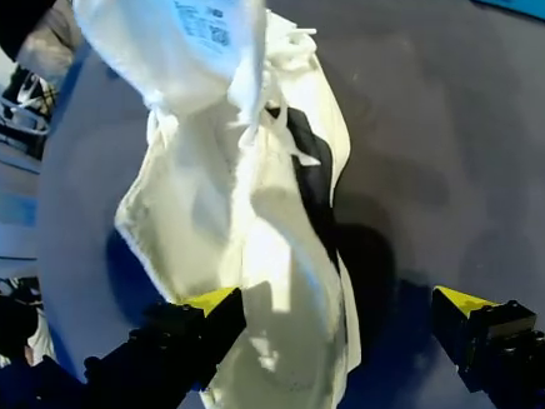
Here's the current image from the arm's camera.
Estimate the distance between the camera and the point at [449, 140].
6.5 in
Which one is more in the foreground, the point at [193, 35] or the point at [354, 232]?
the point at [193, 35]
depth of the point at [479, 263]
5.8 in
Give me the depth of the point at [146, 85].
3.8 in
